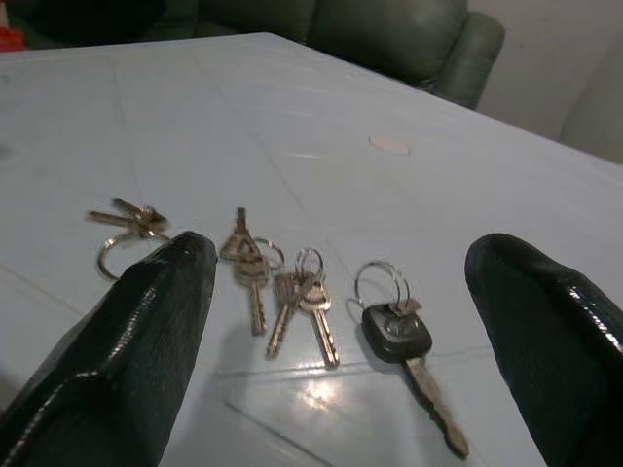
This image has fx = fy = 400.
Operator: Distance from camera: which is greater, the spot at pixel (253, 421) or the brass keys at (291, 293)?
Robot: The more distant is the brass keys at (291, 293).
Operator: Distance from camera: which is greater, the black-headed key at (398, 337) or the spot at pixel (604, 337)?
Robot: The more distant is the black-headed key at (398, 337).
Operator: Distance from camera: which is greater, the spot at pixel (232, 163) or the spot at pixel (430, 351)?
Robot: The more distant is the spot at pixel (232, 163).
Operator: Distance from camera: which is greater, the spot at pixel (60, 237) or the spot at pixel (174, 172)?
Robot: The more distant is the spot at pixel (174, 172).
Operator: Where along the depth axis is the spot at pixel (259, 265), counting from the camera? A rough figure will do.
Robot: Close to 23 centimeters.
